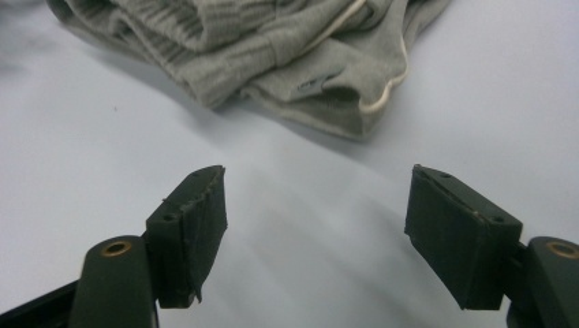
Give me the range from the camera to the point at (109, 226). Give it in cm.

That's 12.9 cm.

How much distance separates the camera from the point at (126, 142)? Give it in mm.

Depth: 151 mm.

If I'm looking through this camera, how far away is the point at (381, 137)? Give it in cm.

Depth: 13.8 cm.

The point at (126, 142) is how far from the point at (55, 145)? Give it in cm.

Looks like 4.0 cm.

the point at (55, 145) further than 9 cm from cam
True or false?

true

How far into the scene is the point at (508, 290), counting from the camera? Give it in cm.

Depth: 6.3 cm.

